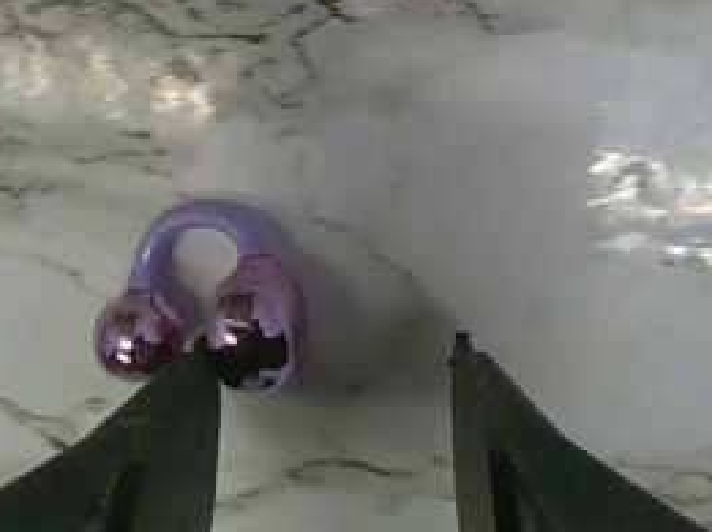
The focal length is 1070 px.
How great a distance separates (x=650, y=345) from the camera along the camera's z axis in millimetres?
153

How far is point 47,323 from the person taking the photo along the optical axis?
15.9 centimetres

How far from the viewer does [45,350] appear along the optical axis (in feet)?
0.529

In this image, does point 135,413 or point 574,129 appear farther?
point 574,129

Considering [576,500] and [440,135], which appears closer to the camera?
[576,500]

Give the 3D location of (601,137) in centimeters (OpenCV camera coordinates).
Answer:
(3.2, -1.7, 14.0)

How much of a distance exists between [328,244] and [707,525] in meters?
0.075

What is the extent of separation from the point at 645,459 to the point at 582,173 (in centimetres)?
4.8

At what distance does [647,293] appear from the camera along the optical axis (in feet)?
0.491

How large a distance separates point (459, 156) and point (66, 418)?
7.4 cm

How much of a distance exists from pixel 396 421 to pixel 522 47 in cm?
6.0

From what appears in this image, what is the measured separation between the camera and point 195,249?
5.99 inches

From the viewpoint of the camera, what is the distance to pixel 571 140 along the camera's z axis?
14.1 centimetres

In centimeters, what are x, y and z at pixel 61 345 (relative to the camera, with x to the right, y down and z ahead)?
(-4.4, 1.2, 16.1)

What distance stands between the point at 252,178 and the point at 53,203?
29 mm

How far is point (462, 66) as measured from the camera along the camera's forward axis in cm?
13.7

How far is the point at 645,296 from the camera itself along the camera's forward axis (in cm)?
15.0

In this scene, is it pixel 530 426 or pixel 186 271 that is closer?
pixel 530 426

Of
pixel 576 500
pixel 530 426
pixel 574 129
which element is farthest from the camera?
pixel 574 129

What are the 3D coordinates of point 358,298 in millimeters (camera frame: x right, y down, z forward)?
(0, 5, 153)

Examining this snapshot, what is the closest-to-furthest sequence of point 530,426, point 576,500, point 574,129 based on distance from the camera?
point 576,500, point 530,426, point 574,129

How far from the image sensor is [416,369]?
0.158 metres
